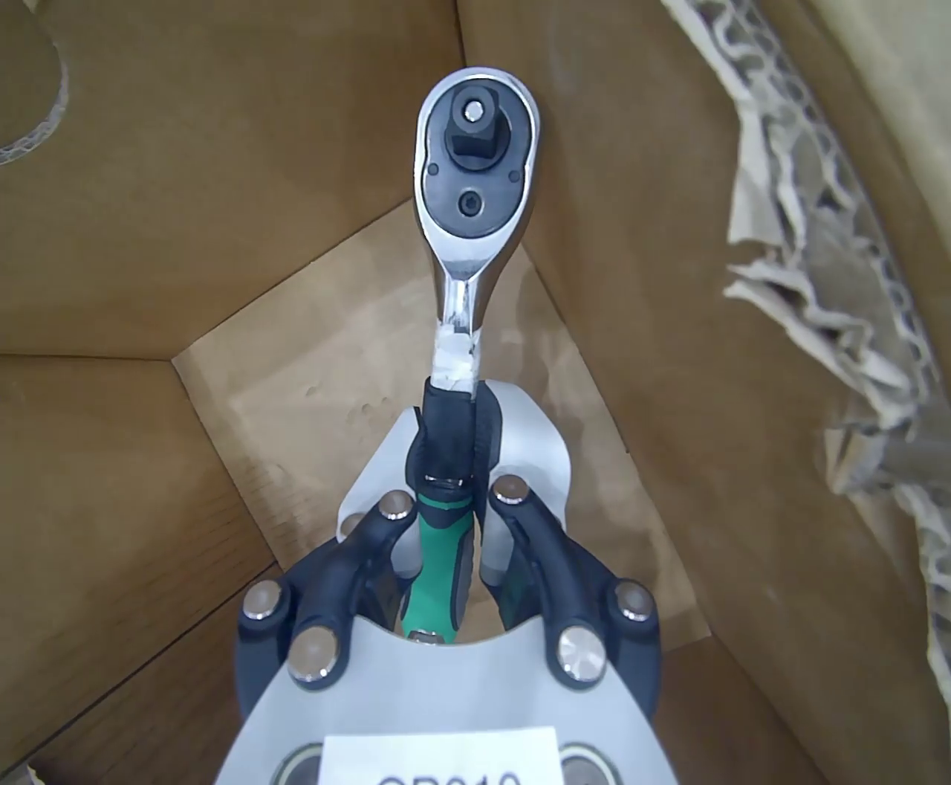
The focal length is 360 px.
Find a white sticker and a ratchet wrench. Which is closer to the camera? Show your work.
White sticker: pixel (446, 759), depth ≈ 4.6 cm
Ratchet wrench: pixel (477, 154), depth ≈ 8.5 cm
Compare the depths: 4.6 < 8.5
Closer to the camera: white sticker
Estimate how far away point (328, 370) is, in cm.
20.8
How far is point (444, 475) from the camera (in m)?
0.12
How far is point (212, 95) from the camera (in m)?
0.10
